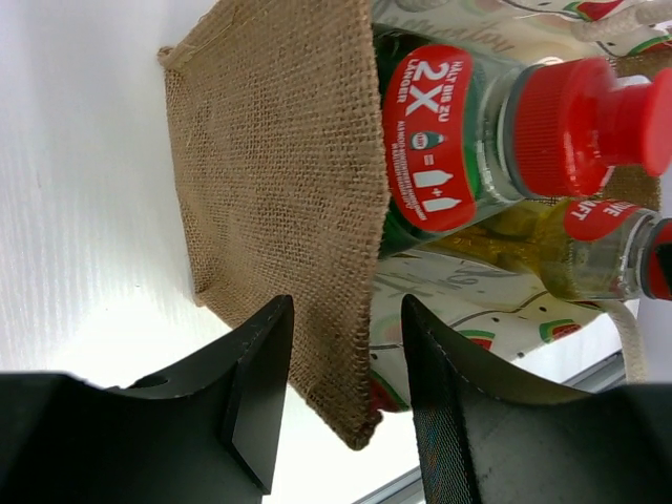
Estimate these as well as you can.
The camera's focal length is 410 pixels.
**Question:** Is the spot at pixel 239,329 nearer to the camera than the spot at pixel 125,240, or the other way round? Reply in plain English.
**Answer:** For the spot at pixel 125,240 versus the spot at pixel 239,329, closer to the camera is the spot at pixel 239,329.

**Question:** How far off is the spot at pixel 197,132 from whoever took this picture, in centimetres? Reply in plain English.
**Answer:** From the lens, the spot at pixel 197,132 is about 19.3 centimeters away.

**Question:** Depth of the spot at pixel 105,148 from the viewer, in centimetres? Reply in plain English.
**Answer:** The camera is separated from the spot at pixel 105,148 by 20.1 centimeters.

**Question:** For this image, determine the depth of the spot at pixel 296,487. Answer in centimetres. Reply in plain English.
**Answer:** The estimated depth of the spot at pixel 296,487 from the camera is 30.8 centimeters.

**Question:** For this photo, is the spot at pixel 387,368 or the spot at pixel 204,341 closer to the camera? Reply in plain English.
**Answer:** Measured from the camera, the closer of the spot at pixel 387,368 and the spot at pixel 204,341 is the spot at pixel 387,368.

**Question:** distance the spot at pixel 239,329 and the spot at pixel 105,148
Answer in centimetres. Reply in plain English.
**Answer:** Going straight from the spot at pixel 239,329 to the spot at pixel 105,148 covers 14.8 centimeters.

